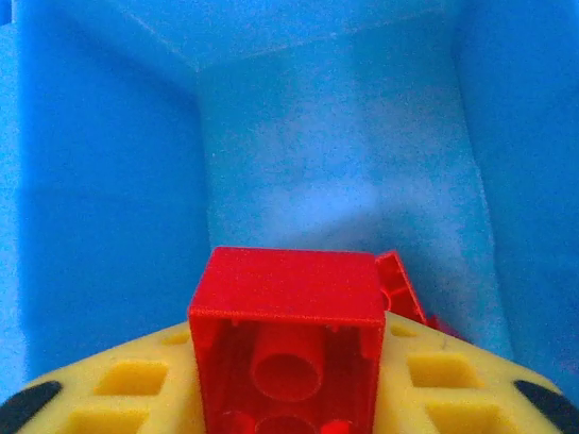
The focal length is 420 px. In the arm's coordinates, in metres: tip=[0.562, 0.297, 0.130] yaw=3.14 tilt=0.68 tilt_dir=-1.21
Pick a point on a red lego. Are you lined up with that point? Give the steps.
Red lego: at (289, 333)
Going straight down, the gripper lands at: (286, 336)
Gap right in the picture ≈ 0.008 m
Gap up in the picture ≈ 0.005 m
Picture right, in the arm's axes = (cos(yaw), sin(yaw)) = (cos(3.14), sin(3.14)) = (-1.000, 0.002)
Picture up, in the arm's axes = (-sin(yaw), cos(yaw)) = (-0.002, -1.000)
Move = gap right × picture right + gap up × picture up = 0.008 × (-1.000, 0.002) + 0.005 × (-0.002, -1.000) = (-0.008, -0.005) m
Goal = tip + move = (0.562, 0.297) + (-0.008, -0.005) = (0.554, 0.292) m
Length of the move = √((-0.008)² + (-0.005)²) = 0.009 m
Lined up (within 0.02 m)? 0.009 < 0.02, so yes
